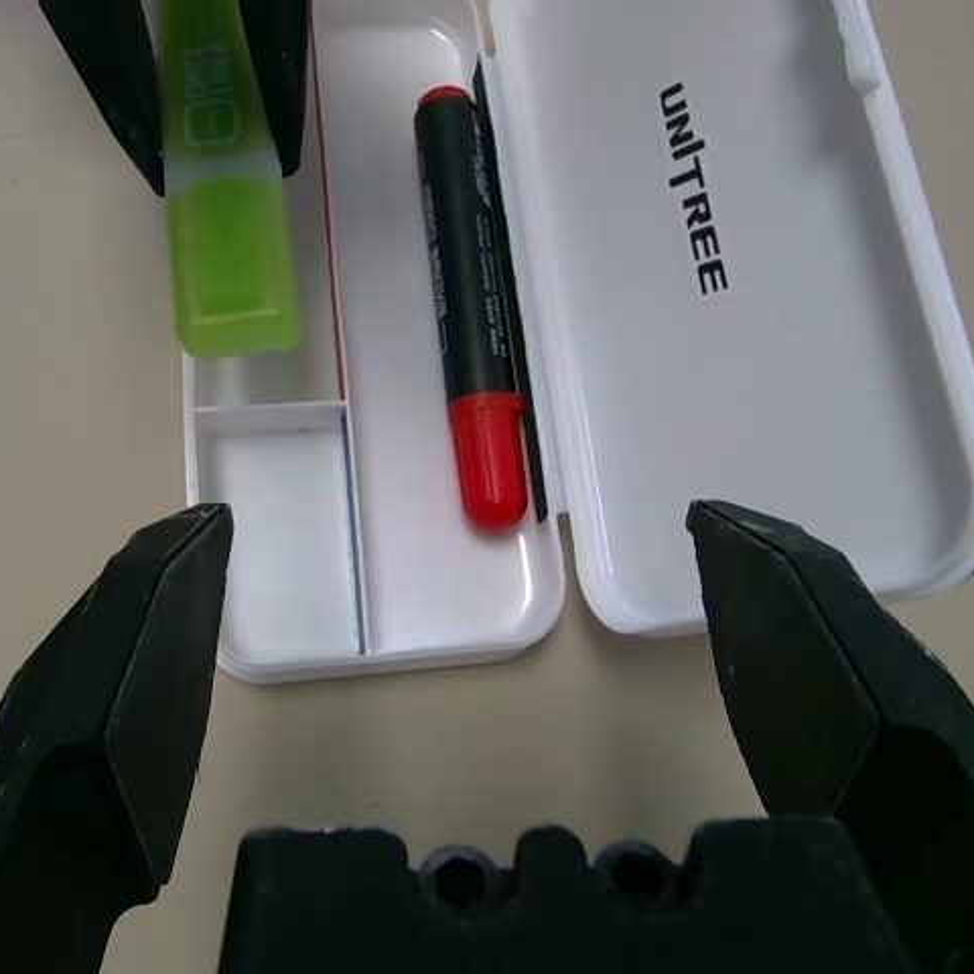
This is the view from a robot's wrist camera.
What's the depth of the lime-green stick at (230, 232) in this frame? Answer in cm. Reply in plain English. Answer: Along the camera's viewing axis, the lime-green stick at (230, 232) is 16.4 centimeters out.
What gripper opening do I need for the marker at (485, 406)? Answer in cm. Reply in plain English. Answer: Side to side, the width of the marker at (485, 406) is about 1.7 centimeters.
